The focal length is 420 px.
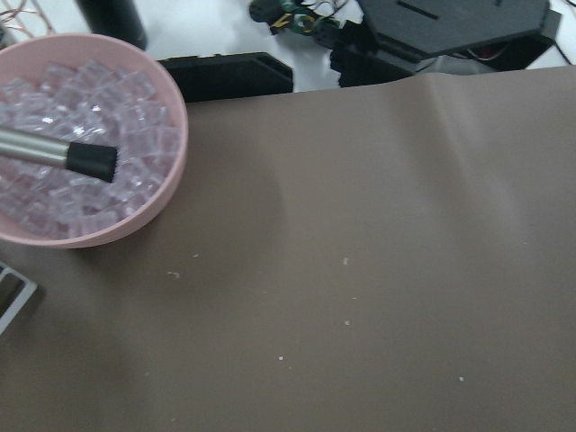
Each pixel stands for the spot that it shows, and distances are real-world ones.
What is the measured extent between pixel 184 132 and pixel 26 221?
0.525 feet

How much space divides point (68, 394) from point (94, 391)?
0.83 inches

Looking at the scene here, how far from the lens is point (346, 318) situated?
39.6 cm

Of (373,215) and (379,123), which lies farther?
(379,123)

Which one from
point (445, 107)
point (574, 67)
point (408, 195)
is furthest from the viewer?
point (574, 67)

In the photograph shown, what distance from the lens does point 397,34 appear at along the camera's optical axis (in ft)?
1.604

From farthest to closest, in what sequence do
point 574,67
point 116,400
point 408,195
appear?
1. point 574,67
2. point 408,195
3. point 116,400

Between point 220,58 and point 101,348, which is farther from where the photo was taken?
point 220,58

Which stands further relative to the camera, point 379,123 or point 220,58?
point 379,123

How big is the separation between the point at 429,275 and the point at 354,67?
28.2 centimetres

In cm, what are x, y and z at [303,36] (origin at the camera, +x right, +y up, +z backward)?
(2.3, 27.5, -63.3)

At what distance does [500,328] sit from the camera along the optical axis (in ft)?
1.319

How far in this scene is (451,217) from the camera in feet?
1.437

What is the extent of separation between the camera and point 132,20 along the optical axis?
56.2cm

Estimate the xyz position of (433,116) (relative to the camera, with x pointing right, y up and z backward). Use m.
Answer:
(0.166, 0.117, -0.479)

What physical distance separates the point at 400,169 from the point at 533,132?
0.170m

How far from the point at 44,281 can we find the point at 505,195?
0.472 meters

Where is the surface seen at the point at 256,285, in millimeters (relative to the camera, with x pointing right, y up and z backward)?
(-30, -64, -400)

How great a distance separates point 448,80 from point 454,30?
0.060 metres

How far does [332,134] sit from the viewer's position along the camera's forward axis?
18.19 inches

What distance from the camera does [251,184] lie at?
43.5 centimetres

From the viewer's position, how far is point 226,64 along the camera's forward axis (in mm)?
429

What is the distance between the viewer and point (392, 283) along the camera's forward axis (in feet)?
1.346
